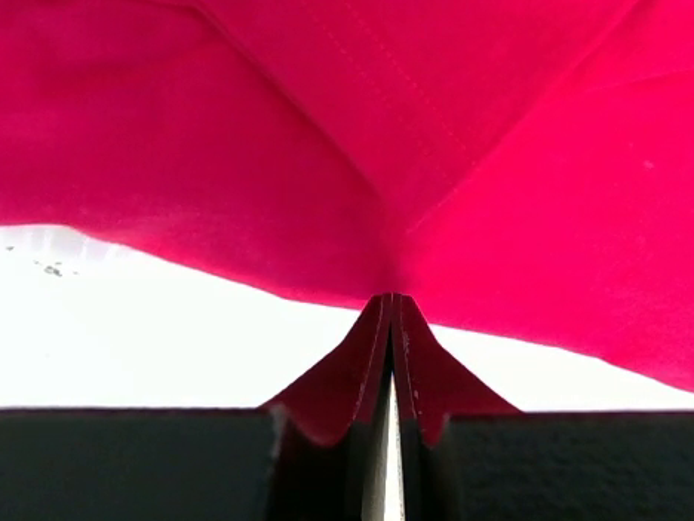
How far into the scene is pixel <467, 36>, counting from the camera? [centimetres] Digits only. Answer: 12.1
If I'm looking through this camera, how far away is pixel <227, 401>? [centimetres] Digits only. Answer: 21.0
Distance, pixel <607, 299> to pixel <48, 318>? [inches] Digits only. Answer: 6.8
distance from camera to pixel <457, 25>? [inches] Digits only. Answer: 4.7
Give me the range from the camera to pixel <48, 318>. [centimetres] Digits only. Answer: 18.7
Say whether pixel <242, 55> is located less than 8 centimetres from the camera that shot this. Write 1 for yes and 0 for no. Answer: 0
